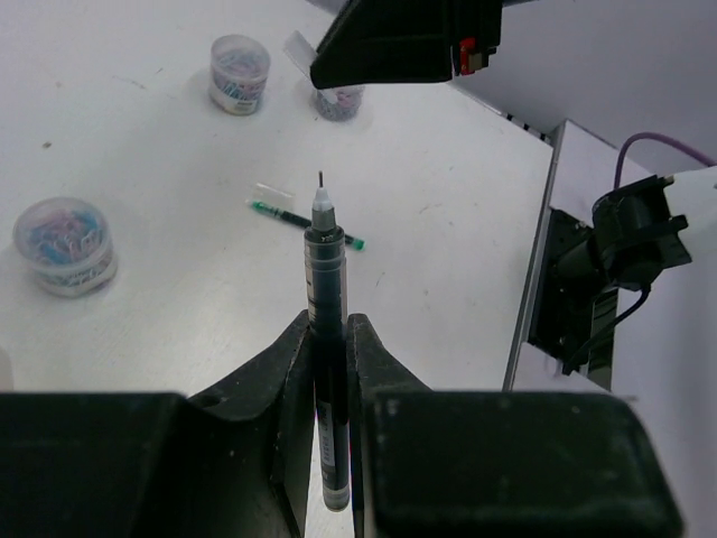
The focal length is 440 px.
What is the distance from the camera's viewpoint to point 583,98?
631 mm

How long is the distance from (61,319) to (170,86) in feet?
0.874

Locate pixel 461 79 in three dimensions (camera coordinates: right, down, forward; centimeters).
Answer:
(16.9, -29.6, 66.8)

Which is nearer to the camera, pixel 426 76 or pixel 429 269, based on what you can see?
pixel 426 76

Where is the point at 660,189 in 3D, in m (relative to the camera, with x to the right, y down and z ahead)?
(0.281, -0.075, 0.394)

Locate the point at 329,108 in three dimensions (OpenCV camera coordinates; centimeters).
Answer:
(-2.3, -18.8, 50.0)

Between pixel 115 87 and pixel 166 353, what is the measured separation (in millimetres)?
280

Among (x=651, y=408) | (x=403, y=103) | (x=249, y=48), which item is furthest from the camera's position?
(x=403, y=103)

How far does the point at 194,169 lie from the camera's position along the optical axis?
0.426 metres

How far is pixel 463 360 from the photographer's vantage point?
0.431 meters

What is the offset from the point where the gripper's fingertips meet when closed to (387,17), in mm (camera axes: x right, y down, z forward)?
(24, -148, 75)

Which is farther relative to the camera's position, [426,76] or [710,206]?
[710,206]

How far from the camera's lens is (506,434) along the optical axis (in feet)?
0.108

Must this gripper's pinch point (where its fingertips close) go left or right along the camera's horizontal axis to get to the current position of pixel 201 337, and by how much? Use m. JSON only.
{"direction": "left", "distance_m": 0.117}

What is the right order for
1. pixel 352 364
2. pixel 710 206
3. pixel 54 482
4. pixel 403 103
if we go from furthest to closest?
pixel 403 103 → pixel 710 206 → pixel 352 364 → pixel 54 482

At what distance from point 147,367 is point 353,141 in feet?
1.068

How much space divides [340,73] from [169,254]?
8.73 inches

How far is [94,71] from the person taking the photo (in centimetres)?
43.7

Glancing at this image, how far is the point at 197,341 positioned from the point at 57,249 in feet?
0.395

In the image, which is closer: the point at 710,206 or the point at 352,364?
the point at 352,364

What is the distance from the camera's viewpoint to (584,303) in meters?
0.497

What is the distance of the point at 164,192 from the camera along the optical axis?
405mm

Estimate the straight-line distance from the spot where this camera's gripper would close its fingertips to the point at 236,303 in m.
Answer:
0.251

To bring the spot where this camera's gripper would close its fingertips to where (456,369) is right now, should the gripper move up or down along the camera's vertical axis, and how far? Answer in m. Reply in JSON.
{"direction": "down", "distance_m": 0.076}

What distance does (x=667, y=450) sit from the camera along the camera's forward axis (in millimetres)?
468

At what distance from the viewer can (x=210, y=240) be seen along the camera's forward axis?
1.310 ft

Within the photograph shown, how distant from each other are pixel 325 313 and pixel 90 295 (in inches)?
12.18
